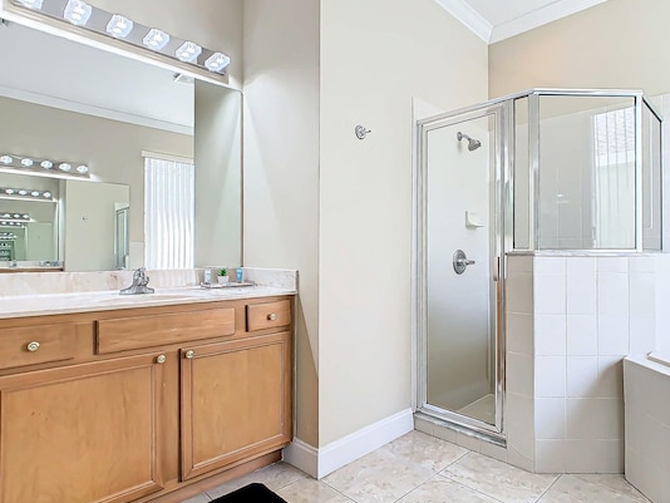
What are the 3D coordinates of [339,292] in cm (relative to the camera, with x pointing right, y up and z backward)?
(2, -20, -207)

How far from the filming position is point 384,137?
2.33 meters

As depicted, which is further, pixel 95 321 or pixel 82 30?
pixel 82 30

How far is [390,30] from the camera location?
7.77ft

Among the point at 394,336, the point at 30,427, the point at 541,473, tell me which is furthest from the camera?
the point at 394,336

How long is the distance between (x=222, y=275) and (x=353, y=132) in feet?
3.41

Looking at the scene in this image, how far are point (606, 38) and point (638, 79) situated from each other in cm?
36

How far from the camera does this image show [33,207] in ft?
6.19

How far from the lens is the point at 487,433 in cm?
217

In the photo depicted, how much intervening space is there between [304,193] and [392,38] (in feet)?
3.59

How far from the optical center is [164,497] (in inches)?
67.8

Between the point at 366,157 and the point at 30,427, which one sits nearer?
the point at 30,427

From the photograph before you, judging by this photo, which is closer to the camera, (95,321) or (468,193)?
(95,321)

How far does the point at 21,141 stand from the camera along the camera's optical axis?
186 centimetres

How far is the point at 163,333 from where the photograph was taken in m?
1.67

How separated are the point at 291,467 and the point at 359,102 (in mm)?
1869

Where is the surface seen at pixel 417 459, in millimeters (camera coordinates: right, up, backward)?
(418, -1054, -2111)

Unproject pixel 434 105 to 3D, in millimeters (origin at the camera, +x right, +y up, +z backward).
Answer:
(647, 941, -2677)

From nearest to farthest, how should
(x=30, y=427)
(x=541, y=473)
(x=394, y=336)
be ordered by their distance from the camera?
1. (x=30, y=427)
2. (x=541, y=473)
3. (x=394, y=336)

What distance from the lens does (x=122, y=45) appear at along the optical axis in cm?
207

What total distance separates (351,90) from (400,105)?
0.42 m

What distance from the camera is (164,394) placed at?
1675mm

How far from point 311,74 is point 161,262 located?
1231 mm
